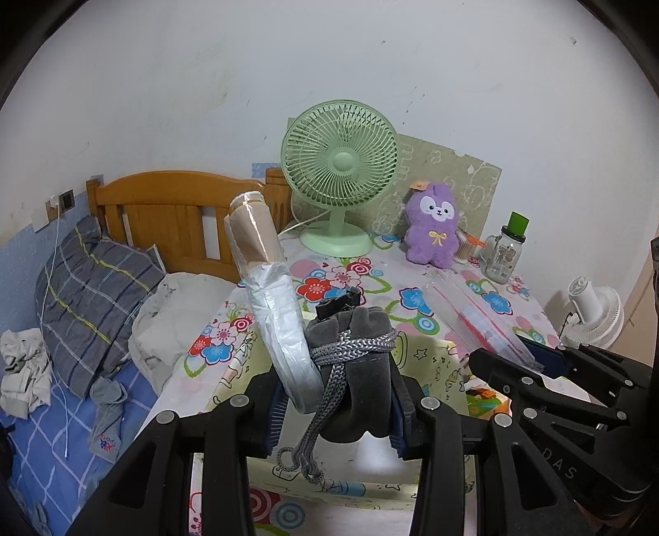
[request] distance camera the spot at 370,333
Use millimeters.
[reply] It's about 89 millimeters away.
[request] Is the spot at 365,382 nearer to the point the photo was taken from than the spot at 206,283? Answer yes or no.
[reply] yes
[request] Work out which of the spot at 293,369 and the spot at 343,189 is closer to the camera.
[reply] the spot at 293,369
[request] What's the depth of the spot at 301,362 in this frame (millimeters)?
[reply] Maybe 91 millimeters.
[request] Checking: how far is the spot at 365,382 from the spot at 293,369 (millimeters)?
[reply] Approximately 27 millimeters.
